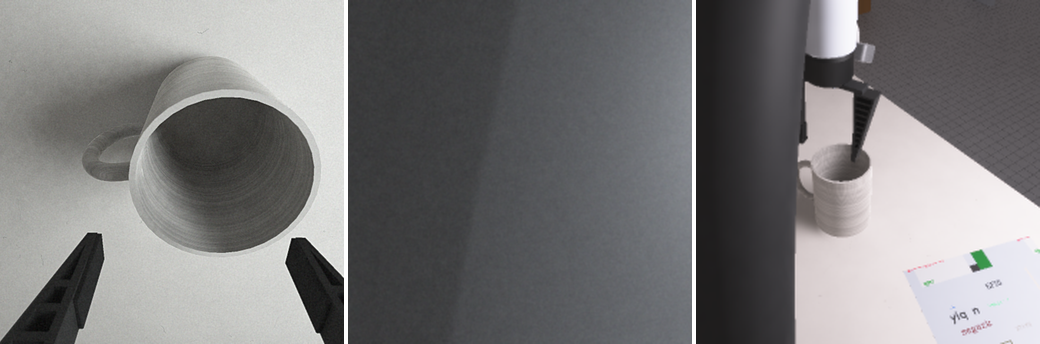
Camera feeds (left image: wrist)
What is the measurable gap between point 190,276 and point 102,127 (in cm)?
18.2

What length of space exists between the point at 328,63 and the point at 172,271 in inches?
9.40

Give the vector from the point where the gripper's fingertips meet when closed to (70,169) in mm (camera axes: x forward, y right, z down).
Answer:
(148, -100, -33)

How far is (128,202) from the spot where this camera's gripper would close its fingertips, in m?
0.17

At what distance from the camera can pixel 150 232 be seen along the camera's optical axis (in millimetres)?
295

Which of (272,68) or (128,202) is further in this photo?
(128,202)

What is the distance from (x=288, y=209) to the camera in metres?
0.15

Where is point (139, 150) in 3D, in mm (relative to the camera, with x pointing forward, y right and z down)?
(131, -14, -10)

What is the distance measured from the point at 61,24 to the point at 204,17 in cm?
10.1

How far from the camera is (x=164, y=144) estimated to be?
239mm

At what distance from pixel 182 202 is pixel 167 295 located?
0.615 ft

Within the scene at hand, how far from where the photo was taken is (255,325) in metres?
0.35

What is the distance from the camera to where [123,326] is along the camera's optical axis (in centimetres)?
36.3

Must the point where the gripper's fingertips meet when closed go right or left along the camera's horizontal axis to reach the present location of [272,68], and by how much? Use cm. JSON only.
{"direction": "right", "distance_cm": 6.5}

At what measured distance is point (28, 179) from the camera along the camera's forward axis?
274 millimetres

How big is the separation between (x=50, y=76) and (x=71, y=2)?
0.181 feet

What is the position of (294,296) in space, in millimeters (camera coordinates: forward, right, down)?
(327, 134, 137)

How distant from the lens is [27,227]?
0.30 m

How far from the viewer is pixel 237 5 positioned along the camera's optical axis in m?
0.20

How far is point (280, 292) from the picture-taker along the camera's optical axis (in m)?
0.33

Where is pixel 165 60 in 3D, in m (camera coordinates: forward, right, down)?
(0.222, -0.005, -0.082)

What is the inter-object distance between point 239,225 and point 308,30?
146 mm
